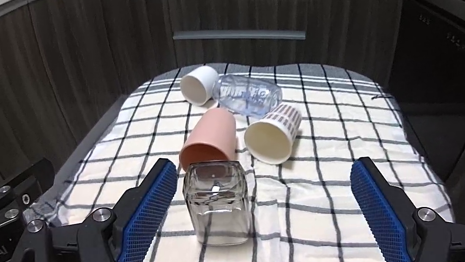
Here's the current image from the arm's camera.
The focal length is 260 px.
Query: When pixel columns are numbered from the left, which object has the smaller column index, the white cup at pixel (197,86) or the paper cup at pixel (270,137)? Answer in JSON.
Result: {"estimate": "the white cup"}
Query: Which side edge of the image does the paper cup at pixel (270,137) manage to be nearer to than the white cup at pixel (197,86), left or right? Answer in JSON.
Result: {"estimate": "right"}
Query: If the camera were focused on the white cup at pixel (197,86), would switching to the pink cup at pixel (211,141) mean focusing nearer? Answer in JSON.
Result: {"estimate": "yes"}
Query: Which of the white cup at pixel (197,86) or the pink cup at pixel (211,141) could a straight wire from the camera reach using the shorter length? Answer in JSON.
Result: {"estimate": "the pink cup"}
